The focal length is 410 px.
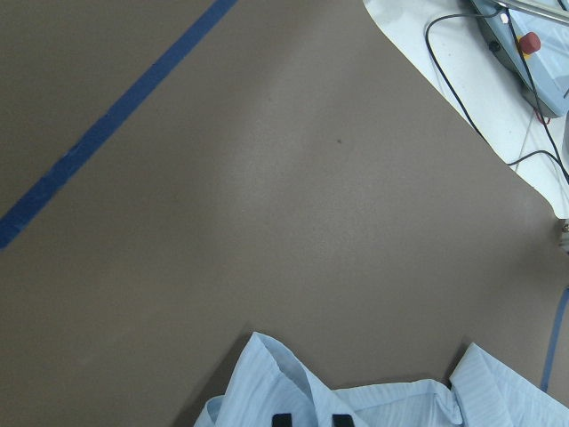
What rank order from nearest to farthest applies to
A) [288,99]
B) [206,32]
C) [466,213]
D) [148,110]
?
[148,110] < [206,32] < [288,99] < [466,213]

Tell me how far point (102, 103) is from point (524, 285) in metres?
0.370

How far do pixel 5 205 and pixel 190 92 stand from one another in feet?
0.385

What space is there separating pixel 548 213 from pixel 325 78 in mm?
274

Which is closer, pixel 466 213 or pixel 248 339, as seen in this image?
pixel 248 339

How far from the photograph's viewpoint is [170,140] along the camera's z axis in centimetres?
23.9

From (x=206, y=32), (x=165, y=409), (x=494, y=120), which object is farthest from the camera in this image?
(x=494, y=120)

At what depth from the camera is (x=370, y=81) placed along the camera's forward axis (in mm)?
328

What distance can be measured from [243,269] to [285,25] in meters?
0.178

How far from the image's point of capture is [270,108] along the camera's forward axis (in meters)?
0.277

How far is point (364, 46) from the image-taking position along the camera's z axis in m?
0.333

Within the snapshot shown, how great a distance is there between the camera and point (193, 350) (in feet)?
0.728

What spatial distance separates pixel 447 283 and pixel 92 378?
25.6cm

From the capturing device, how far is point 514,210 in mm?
387

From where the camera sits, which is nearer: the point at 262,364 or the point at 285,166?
the point at 262,364

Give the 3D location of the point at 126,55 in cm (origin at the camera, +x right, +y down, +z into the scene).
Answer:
(-9.0, -9.2, 23.6)

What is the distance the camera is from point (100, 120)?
222mm

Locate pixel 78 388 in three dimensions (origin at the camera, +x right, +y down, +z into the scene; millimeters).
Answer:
(-97, 81, 193)

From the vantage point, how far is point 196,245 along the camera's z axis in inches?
9.22

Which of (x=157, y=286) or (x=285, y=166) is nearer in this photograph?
(x=157, y=286)

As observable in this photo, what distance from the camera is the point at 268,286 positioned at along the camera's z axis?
0.822 ft

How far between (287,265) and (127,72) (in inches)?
5.78

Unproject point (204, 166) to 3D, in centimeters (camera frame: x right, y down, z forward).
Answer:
(-4.8, -2.9, 24.6)
